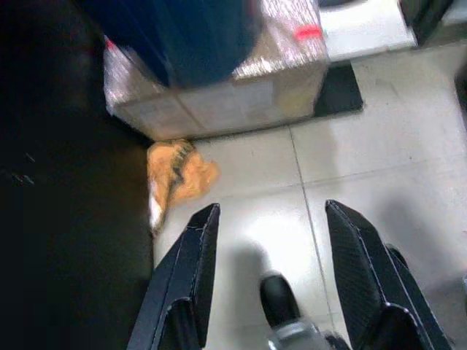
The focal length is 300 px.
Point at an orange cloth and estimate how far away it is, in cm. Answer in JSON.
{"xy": [176, 176], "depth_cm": 69.9}
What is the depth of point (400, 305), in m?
0.07
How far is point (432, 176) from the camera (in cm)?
67.6
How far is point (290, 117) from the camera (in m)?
0.67
